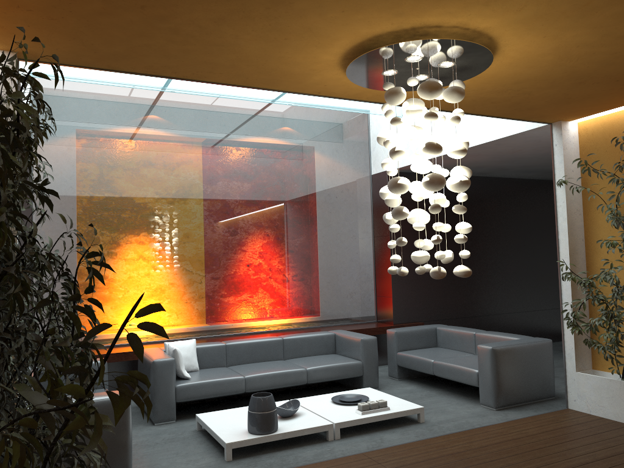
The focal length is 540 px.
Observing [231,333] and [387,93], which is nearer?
[387,93]

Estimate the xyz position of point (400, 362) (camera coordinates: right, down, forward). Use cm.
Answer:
(116, 168, 709)

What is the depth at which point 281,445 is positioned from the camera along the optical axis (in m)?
4.78

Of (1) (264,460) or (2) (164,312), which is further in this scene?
(2) (164,312)

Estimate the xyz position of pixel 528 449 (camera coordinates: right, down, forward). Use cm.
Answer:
(178, 177, 444)

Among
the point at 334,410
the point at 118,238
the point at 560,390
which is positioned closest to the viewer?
the point at 334,410

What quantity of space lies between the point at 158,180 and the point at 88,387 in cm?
676

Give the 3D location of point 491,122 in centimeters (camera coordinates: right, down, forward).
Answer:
(217, -135, 653)

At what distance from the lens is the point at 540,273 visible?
9.85m

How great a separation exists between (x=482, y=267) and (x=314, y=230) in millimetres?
3055

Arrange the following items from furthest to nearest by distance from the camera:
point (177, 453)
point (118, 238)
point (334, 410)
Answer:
point (118, 238)
point (334, 410)
point (177, 453)

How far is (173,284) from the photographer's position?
24.3ft

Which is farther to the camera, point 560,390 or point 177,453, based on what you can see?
point 560,390

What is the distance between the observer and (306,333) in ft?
23.6

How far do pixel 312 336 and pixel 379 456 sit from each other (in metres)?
2.77

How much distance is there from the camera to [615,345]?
5108 mm

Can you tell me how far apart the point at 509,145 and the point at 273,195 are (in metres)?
3.39

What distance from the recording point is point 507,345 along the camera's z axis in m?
5.76

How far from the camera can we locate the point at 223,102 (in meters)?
7.88

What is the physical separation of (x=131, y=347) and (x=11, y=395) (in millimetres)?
1205

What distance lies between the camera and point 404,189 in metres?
3.48

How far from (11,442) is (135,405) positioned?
4.93 metres

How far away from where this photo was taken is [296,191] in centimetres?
831
